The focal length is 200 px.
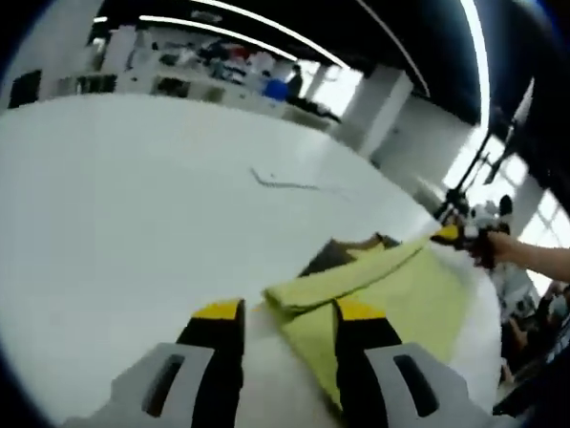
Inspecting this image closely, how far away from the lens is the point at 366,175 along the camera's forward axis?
2.186 ft

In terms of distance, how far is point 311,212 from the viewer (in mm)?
300

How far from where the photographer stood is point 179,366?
5.2cm

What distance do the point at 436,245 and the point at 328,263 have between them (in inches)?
16.49

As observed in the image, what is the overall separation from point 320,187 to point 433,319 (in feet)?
1.008

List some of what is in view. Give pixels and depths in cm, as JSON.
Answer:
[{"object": "white table", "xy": [116, 201], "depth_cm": 16.2}, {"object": "yellow garment", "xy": [394, 291], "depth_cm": 21.2}, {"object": "template", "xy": [288, 181], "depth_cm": 35.2}]

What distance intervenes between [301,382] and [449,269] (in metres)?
0.430

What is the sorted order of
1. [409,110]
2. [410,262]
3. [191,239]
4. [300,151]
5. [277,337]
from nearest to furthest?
[277,337]
[191,239]
[410,262]
[300,151]
[409,110]

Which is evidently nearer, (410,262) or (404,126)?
(410,262)

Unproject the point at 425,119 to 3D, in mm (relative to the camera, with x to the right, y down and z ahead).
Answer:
(3261, -2199, 3521)

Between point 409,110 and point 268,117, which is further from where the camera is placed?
point 409,110

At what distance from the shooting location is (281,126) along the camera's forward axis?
767 millimetres

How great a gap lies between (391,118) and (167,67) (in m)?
5.300

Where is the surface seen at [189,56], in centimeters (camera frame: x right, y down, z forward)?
(-248.4, -406.3, 363.7)

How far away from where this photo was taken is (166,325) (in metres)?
0.105

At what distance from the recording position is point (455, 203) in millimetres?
708

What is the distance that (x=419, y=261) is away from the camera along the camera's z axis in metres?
0.304

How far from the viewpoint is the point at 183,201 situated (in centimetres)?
21.0
